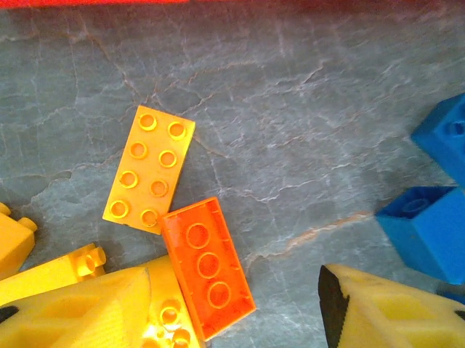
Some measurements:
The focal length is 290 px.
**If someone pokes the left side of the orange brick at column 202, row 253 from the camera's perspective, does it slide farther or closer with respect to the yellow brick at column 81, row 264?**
farther

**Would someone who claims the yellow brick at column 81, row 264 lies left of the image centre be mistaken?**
no

